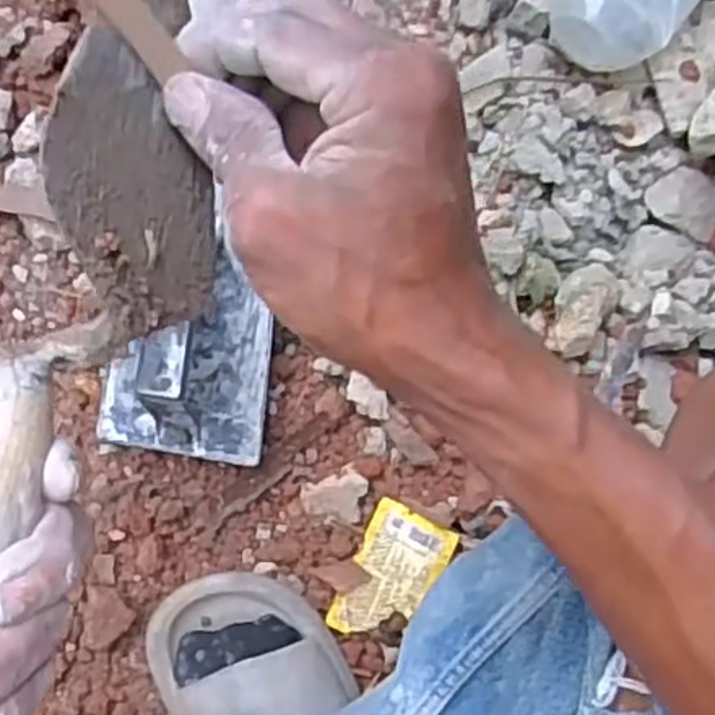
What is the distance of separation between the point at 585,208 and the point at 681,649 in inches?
16.50

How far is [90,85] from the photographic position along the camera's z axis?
0.928 feet

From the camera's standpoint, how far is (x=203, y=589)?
1.970ft

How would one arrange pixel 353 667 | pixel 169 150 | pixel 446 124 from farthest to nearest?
pixel 353 667, pixel 169 150, pixel 446 124

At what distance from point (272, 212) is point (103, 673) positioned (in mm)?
453

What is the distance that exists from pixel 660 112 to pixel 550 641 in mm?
411

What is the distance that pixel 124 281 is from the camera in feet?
0.922

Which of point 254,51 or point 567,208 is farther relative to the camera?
point 567,208

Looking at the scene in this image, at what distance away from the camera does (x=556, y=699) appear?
0.391 m

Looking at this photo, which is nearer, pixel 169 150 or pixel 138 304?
pixel 138 304

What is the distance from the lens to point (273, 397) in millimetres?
644

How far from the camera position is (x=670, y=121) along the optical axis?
649 mm

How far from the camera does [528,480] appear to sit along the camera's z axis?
303 mm

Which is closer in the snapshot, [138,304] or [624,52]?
[138,304]

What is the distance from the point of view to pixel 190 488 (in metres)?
0.645

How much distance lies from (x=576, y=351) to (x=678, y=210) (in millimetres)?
126

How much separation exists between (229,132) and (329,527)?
0.392 m

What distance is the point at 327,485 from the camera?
63.6 centimetres

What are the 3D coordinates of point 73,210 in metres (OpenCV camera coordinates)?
(-0.082, -0.042, 0.267)

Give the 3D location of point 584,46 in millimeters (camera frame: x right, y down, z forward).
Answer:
(151, -206, 635)

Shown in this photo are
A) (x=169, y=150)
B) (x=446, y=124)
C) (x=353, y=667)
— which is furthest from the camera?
(x=353, y=667)

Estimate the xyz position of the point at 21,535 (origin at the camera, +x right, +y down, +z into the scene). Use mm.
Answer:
(-104, 55, 277)

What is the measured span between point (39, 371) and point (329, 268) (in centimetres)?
10.0
